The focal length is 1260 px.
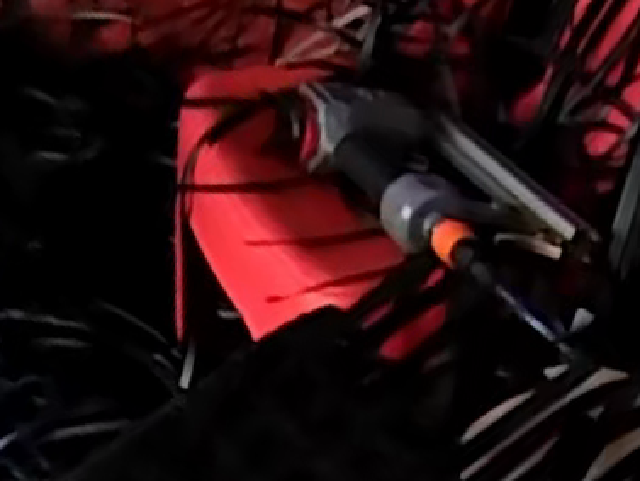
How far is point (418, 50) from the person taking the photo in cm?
111.0

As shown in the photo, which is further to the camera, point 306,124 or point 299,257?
point 306,124

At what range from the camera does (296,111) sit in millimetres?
985

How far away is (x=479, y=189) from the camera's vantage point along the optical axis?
934mm

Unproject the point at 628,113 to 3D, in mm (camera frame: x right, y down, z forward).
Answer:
(245, -101, 1016)

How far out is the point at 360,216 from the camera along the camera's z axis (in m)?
0.928

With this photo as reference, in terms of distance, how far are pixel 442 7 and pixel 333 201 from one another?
32.3cm

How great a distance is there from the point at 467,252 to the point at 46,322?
1.803 ft

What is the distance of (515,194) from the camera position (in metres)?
0.903

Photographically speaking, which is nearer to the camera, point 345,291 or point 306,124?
point 345,291

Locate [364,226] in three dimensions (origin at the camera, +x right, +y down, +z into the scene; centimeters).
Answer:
(3.2, -1.0, 91.9)

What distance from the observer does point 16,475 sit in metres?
1.054

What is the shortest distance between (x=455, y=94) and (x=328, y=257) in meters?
0.293

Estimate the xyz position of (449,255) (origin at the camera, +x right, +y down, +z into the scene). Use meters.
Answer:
(0.084, 0.010, 0.827)

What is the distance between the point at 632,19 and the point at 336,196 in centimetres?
26.3

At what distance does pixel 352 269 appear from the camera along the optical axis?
34.74 inches

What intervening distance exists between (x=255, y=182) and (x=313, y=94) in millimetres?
82

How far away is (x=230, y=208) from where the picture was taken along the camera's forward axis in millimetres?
927

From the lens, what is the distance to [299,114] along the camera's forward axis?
984 millimetres
